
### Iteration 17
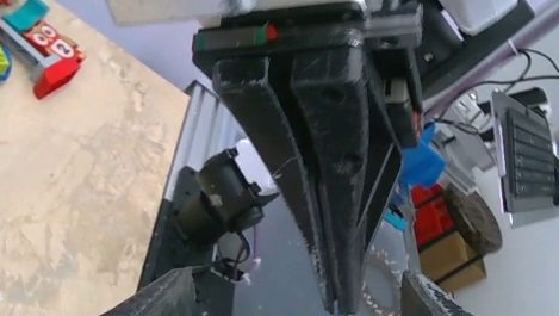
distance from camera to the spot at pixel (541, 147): 85.6 centimetres.
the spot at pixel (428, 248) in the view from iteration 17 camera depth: 233.6 centimetres.
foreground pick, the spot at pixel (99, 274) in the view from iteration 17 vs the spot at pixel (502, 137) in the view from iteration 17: The spot at pixel (99, 274) in the view from iteration 17.

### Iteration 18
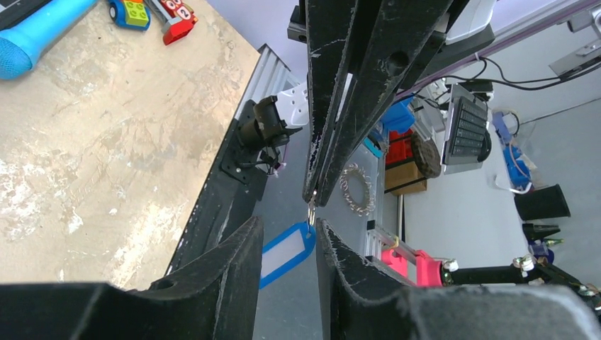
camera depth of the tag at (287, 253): 15.4 centimetres.
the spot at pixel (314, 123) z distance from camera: 13.5 centimetres.
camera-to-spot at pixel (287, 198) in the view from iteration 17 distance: 20.8 centimetres.
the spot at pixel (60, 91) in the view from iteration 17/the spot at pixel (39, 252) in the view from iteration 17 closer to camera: The spot at pixel (39, 252) in the view from iteration 17.
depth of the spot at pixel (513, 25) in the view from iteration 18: 64.0 centimetres.
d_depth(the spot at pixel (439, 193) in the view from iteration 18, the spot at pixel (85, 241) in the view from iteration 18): 243.4 centimetres.
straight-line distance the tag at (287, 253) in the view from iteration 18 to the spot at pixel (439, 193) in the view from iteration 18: 296.7 centimetres.
